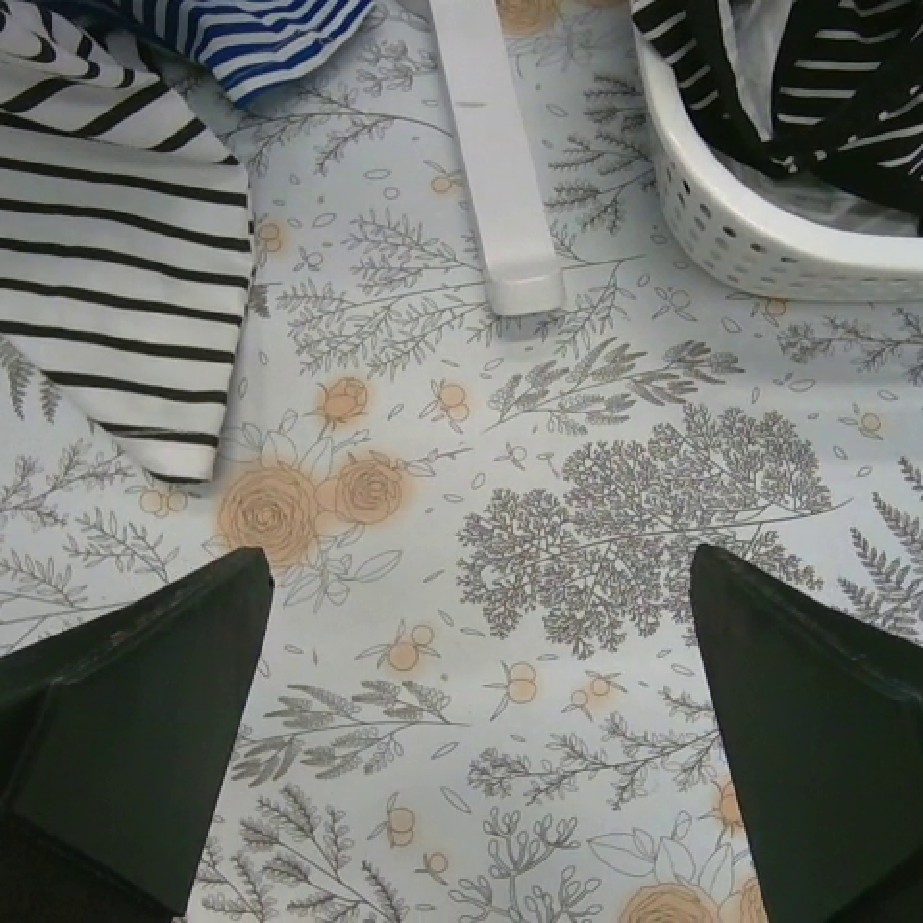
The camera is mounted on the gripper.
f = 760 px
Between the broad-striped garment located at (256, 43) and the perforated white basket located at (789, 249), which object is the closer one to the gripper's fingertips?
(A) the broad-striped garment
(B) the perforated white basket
B
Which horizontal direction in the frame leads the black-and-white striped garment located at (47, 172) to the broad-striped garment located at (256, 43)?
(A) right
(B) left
A
